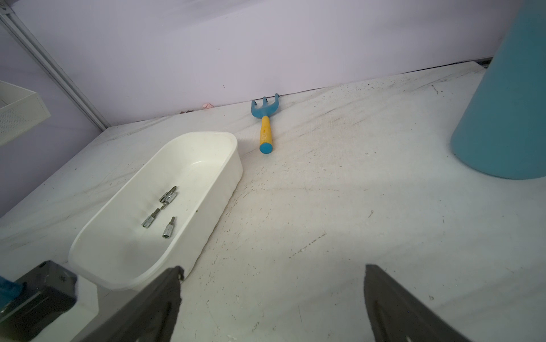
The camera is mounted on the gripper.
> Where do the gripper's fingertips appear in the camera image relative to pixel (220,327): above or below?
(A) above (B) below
A
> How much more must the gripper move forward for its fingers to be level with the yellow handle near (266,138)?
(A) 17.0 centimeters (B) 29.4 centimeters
B
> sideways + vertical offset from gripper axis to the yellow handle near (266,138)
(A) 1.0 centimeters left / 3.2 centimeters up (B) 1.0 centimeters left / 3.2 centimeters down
B
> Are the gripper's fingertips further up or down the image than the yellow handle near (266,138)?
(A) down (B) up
A
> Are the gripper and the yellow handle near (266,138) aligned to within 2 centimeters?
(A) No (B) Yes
A
